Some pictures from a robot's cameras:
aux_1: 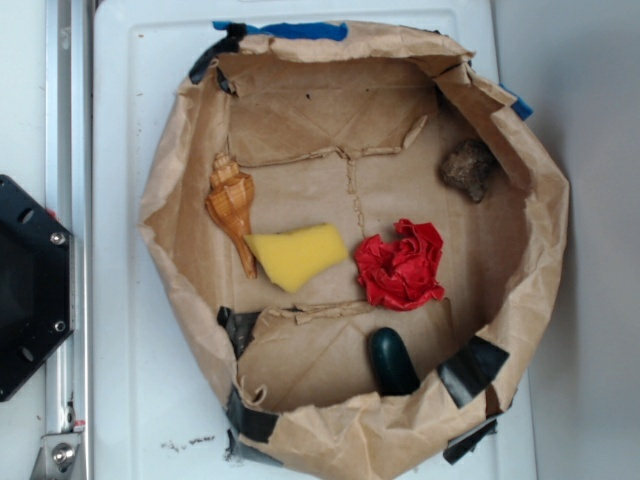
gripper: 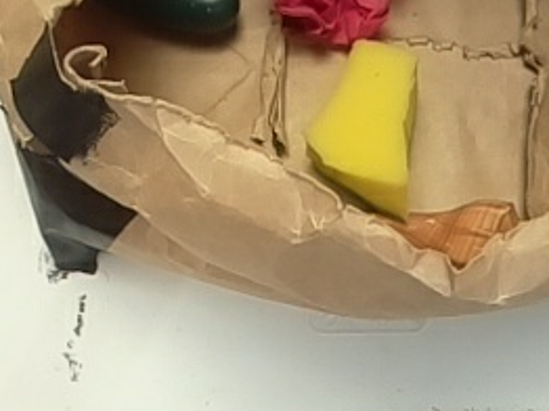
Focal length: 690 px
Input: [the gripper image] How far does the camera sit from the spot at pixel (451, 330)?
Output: It's about 0.288 m away.
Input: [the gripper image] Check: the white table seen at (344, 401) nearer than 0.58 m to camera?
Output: yes
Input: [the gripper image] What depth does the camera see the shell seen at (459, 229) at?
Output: The camera is 0.271 m from the shell seen at (459, 229).
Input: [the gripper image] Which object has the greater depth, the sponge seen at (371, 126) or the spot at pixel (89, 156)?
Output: The farther one is the sponge seen at (371, 126).
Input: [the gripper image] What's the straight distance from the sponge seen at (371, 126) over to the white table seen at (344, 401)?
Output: Just about 0.111 m.
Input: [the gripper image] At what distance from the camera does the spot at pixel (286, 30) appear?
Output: It's roughly 0.309 m from the lens.
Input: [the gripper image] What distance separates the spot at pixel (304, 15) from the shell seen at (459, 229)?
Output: Around 0.106 m.
